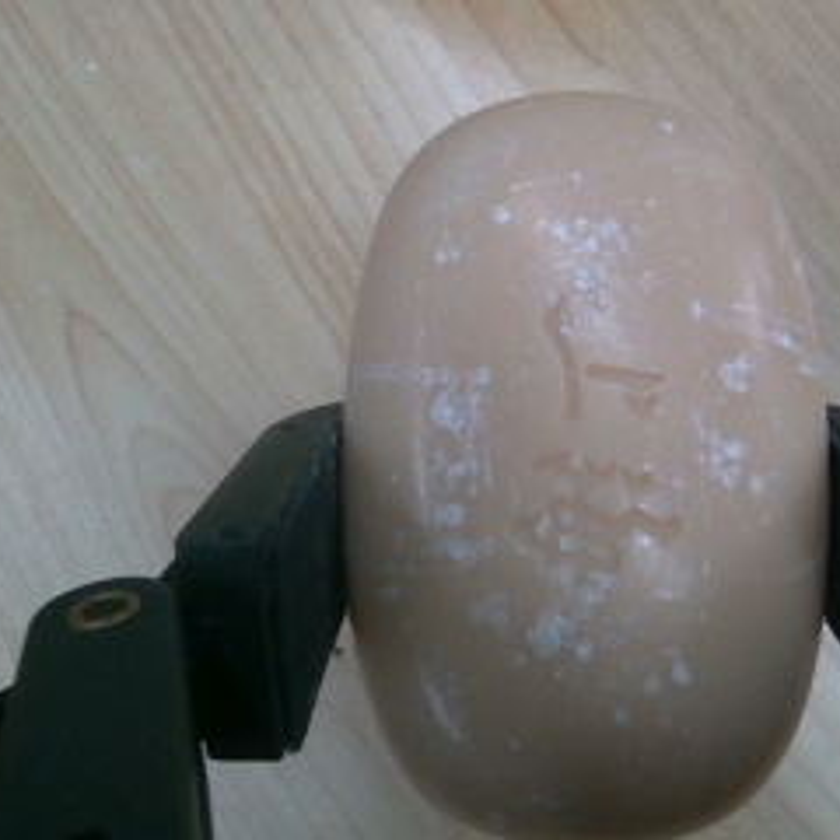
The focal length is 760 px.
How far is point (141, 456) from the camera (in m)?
0.161
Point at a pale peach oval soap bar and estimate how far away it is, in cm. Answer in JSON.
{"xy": [586, 428], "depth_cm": 7.6}
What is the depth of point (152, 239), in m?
0.167
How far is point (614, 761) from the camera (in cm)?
7.6
